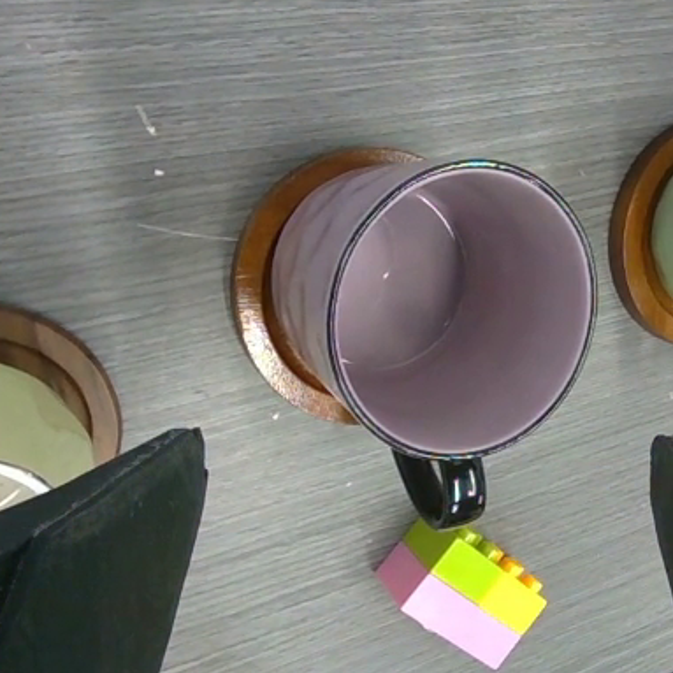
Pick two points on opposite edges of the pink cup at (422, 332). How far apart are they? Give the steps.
True size ~ 8.9 cm
Opposite edges: (338, 398), (574, 215)
Size in the image = sqrt((574 - 338)**2 + (398 - 215)**2) = 299 px
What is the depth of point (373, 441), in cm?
32.6
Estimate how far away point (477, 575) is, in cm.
32.6
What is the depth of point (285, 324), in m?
0.265
